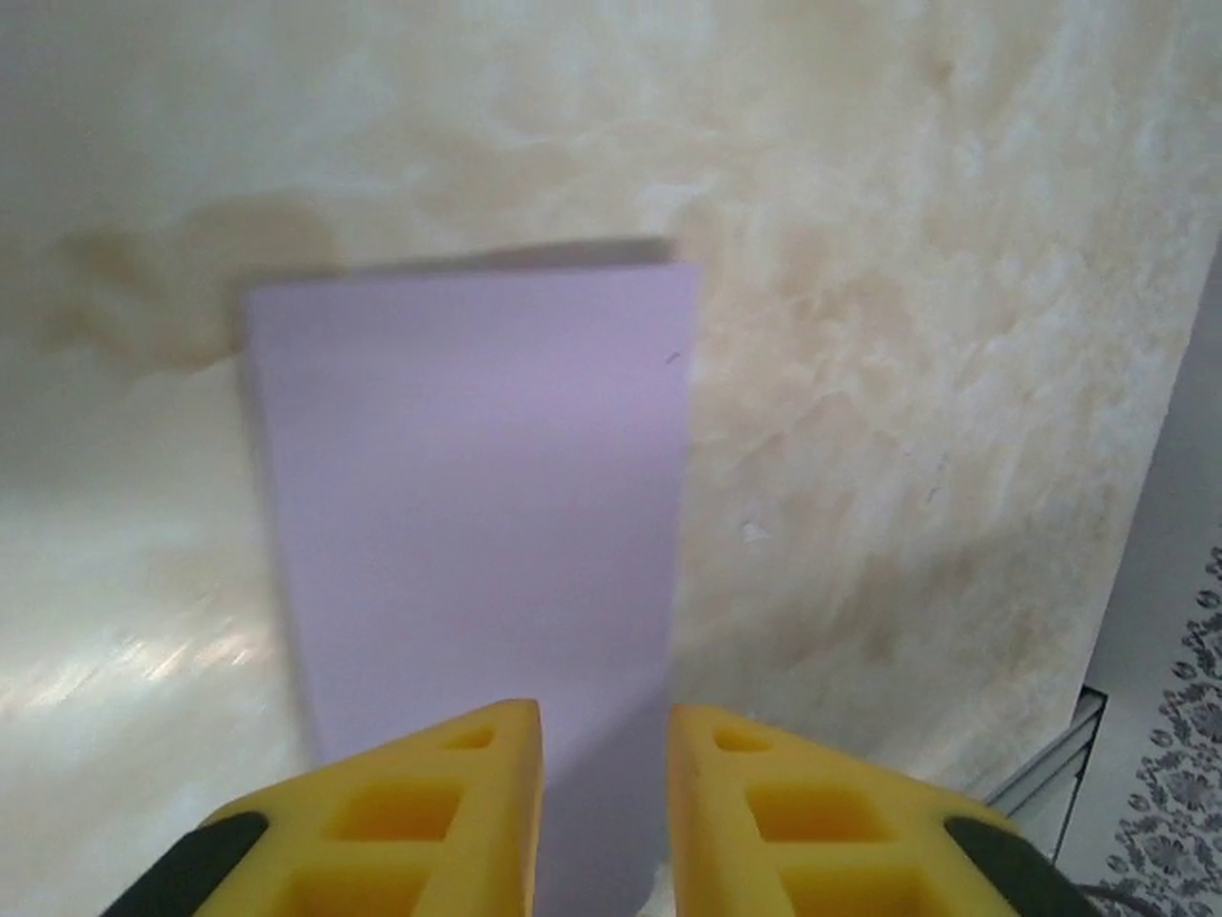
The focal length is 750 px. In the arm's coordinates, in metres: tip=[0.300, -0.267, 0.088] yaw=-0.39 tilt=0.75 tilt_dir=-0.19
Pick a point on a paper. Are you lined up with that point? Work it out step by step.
Paper: at (478, 430)
Spot straight below the gripper: (352, 554)
Offset right in the picture ≈ 0.029 m
Offset up in the picture ≈ 0.019 m
Picture right, in the arm's axes = (cos(yaw), sin(yaw)) = (cos(-0.39), sin(-0.39)) = (0.925, -0.380)
Picture up, in the arm's axes = (-sin(yaw), cos(yaw)) = (0.380, 0.925)
Move = offset right × picture right + offset up × picture up = 0.029 × (0.925, -0.380) + 0.019 × (0.380, 0.925) = (0.034, 0.007) m
New position = tip + move = (0.300, -0.267) + (0.034, 0.007) = (0.334, -0.260) m
Length of the move = √(0.034² + 0.007²) = 0.035 m
Lined up (within 0.02 m)? 0.035 ≥ 0.02, so no
